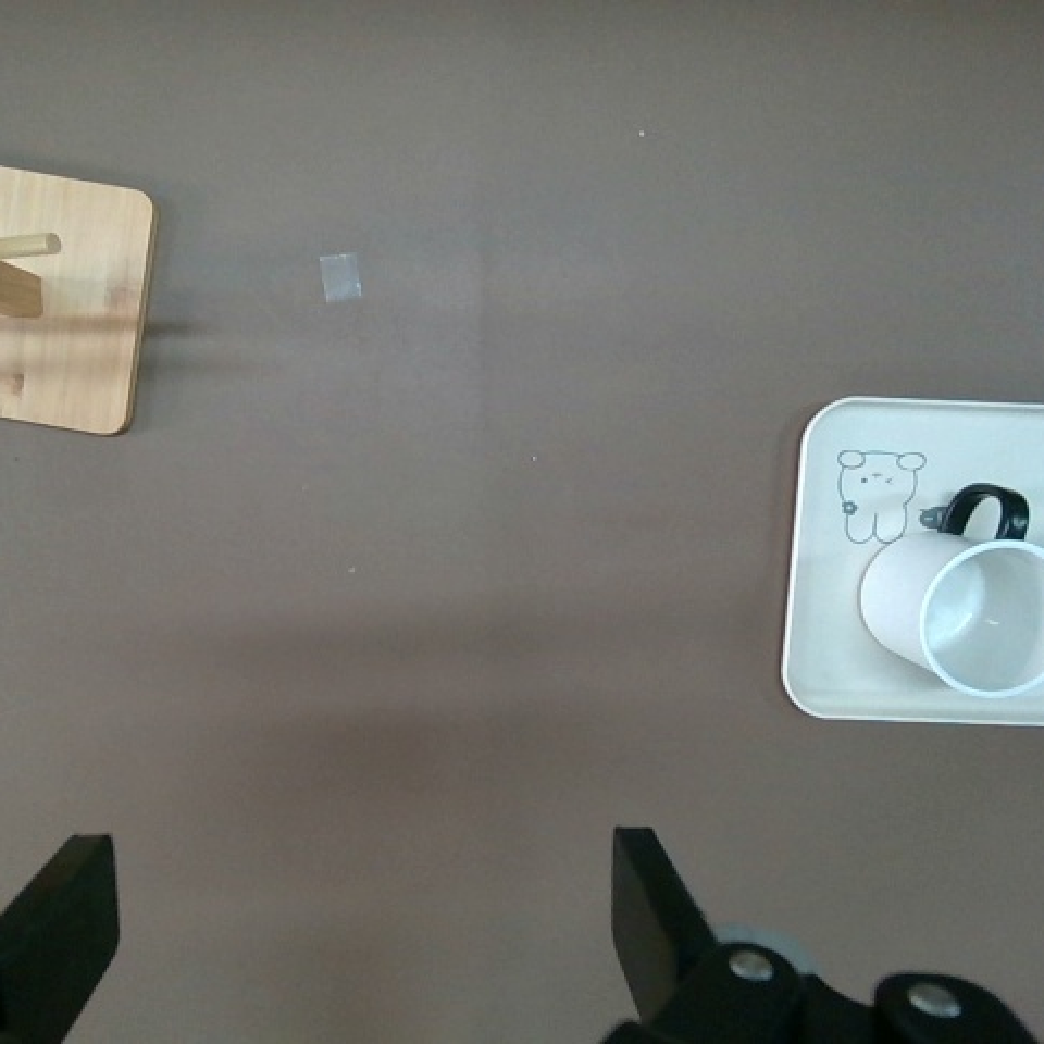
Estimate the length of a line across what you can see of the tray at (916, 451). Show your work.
Physical span ≈ 21.8 cm
Edges: (945, 720), (956, 402)
Apparent span = √((956 - 945)² + (720 - 402)²) = 318 px
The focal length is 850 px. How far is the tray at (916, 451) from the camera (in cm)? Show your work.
Distance = focal length × physical span / apparent span = 850 × 21.8 / 318 = 58.3 cm
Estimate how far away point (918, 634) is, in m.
0.505
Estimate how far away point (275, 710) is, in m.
0.584
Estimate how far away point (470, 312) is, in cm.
55.7
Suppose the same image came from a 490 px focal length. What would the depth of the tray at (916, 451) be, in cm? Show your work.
Distance = focal length × physical span / apparent span = 490 × 21.8 / 318 = 33.6 cm
